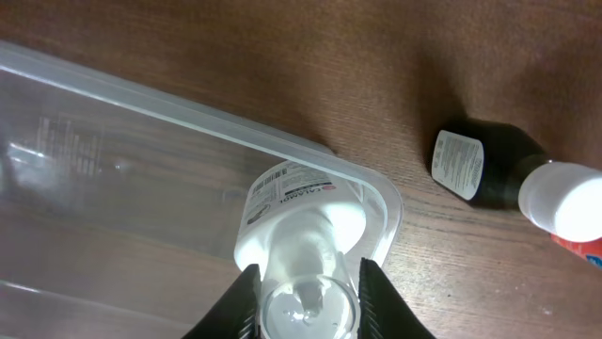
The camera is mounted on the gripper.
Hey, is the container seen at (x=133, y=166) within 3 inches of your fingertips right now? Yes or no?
No
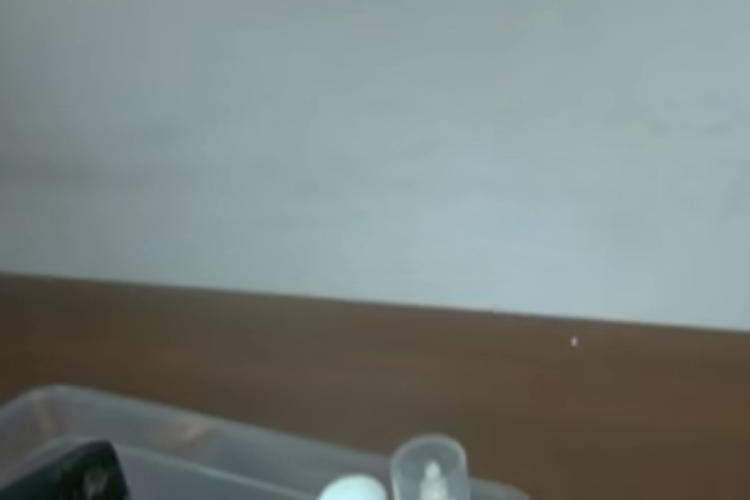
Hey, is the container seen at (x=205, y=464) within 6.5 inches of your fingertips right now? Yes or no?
No
